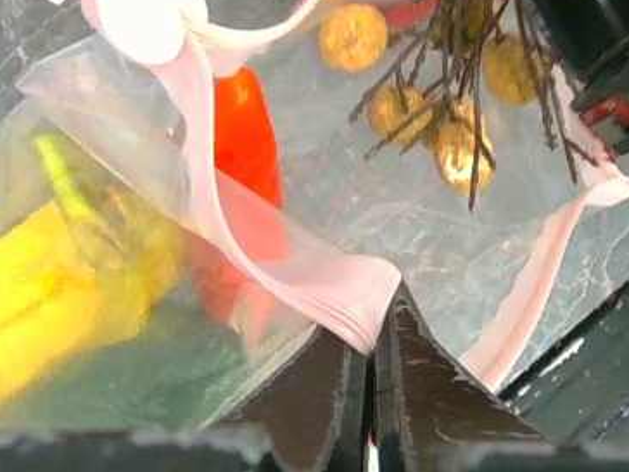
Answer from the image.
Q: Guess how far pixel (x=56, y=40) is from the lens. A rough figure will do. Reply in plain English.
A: It's about 0.44 m away.
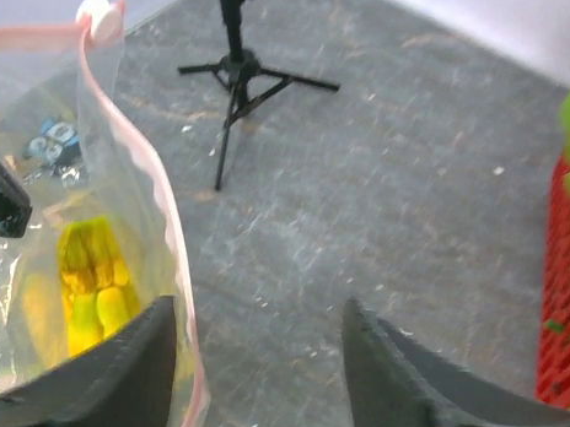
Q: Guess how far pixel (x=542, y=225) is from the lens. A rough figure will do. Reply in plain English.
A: It's about 0.49 m away.
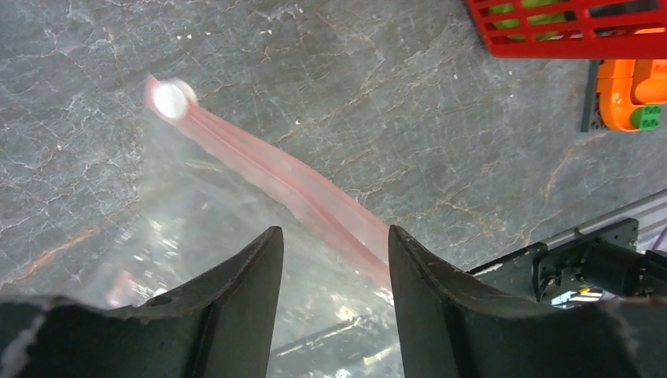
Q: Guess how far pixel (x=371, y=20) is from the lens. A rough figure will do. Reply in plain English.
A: It's about 0.30 m away.
